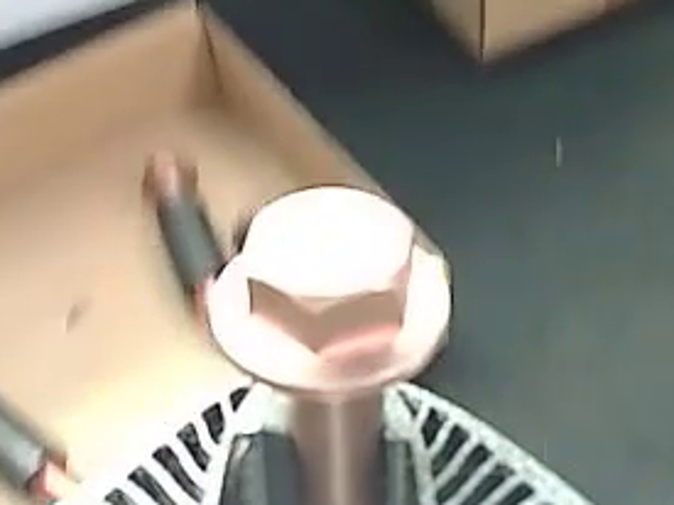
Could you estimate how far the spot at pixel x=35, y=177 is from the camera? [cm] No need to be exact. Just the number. 44
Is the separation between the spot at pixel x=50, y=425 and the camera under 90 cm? yes
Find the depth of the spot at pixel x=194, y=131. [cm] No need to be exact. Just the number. 45
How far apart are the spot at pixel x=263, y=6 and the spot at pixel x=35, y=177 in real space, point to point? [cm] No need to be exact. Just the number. 12
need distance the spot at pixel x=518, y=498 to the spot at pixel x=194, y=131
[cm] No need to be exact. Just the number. 37
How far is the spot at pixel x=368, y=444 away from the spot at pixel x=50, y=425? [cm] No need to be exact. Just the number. 28
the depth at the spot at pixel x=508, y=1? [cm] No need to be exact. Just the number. 45
